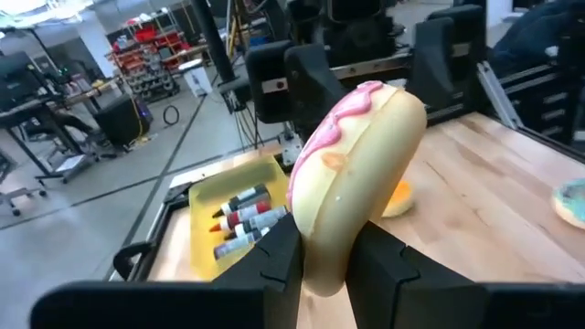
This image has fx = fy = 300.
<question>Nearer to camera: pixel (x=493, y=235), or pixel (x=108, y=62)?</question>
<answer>pixel (x=493, y=235)</answer>
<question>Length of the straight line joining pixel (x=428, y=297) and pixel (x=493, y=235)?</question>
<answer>about 0.41 metres</answer>
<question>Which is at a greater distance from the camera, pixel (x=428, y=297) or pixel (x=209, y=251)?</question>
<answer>pixel (x=209, y=251)</answer>
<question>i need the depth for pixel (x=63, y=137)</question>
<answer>about 3.77 metres</answer>
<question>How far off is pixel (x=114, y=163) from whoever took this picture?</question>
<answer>about 3.78 metres</answer>
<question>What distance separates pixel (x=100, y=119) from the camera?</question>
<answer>about 3.79 metres</answer>
